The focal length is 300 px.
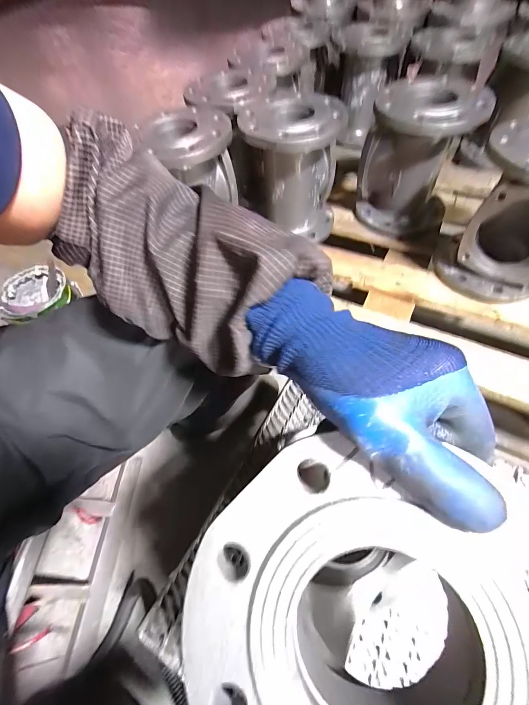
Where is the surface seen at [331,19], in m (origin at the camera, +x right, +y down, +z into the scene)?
(0.172, -0.850, 0.777)

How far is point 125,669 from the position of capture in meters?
0.463

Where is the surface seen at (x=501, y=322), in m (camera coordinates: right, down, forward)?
(0.417, -0.054, 0.536)

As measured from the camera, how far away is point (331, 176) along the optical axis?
68.6 centimetres

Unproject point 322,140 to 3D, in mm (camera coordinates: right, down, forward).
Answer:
(94, -344, 493)

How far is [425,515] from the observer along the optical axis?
151 mm

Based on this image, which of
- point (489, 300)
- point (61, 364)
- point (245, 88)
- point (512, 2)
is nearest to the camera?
point (61, 364)

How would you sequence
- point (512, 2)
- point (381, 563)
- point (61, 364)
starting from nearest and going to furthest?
point (61, 364), point (381, 563), point (512, 2)

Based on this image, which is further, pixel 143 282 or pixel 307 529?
pixel 143 282

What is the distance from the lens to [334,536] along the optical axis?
15.5 centimetres

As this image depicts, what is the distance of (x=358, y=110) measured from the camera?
2.771 feet

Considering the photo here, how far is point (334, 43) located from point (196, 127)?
20.89 inches

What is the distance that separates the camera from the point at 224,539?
16.3 centimetres

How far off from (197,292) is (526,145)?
0.535 meters

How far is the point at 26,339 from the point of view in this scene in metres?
0.284

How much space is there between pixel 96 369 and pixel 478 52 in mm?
963

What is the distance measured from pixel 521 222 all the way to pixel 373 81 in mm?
534

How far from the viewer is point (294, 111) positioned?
21.74 inches

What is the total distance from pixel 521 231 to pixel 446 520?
62.5 cm

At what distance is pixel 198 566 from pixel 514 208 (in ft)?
2.298

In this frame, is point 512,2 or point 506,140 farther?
point 512,2

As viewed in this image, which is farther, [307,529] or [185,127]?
[185,127]

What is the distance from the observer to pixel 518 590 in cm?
14.0
